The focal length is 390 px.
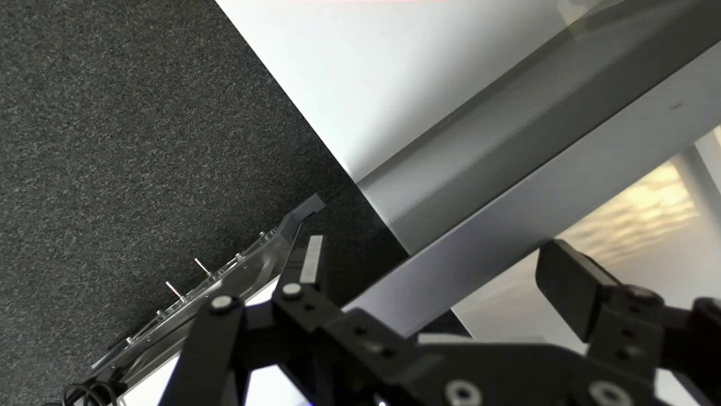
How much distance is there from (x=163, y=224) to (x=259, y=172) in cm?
39.3

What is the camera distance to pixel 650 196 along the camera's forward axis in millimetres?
415

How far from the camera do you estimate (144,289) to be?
4.615ft

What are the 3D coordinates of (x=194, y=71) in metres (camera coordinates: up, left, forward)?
(0.426, 0.523, 1.260)

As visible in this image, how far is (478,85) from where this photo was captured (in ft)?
1.28

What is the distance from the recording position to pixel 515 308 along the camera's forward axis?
441 millimetres

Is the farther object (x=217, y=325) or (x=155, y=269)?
(x=155, y=269)

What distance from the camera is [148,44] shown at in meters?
1.23

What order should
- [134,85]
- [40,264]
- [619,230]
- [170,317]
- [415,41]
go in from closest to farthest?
1. [415,41]
2. [619,230]
3. [170,317]
4. [134,85]
5. [40,264]

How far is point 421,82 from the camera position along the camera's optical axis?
38.5cm

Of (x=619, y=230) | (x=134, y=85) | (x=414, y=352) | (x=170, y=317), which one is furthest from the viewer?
(x=134, y=85)

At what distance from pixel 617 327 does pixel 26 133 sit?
5.470 ft

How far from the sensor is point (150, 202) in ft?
4.40

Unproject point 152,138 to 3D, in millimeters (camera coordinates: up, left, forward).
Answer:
(215, 680, 1296)

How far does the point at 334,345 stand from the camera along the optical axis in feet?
0.29

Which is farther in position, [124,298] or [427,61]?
[124,298]

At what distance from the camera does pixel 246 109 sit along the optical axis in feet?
4.24

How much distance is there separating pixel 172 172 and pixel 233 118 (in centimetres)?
28.4

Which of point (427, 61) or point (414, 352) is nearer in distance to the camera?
point (414, 352)

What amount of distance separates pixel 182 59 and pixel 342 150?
1090 millimetres

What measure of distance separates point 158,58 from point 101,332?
101.6 cm

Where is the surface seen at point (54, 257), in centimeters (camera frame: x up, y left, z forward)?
(-19.5, 106.3, 136.9)

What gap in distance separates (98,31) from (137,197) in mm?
536
